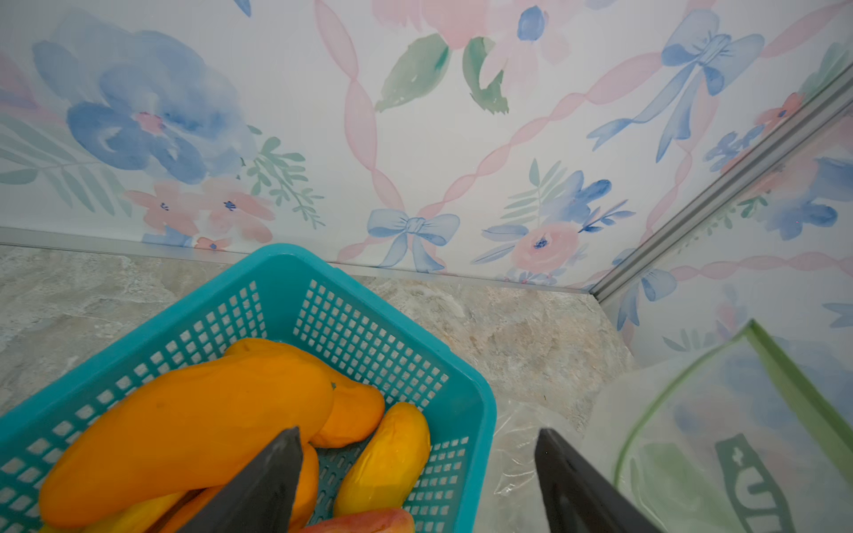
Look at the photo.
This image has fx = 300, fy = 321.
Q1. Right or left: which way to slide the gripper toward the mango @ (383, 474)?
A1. left

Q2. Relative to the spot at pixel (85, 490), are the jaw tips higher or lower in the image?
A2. higher

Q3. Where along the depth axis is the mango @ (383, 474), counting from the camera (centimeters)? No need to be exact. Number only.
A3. 25

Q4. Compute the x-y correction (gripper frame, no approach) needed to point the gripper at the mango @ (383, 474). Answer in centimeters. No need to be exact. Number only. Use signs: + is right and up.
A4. -3, -17

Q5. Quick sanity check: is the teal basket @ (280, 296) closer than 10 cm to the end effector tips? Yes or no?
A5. no

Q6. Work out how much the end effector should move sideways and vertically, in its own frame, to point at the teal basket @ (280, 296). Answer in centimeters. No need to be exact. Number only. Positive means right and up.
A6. -14, -7

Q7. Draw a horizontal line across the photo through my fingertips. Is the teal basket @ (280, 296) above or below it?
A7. above

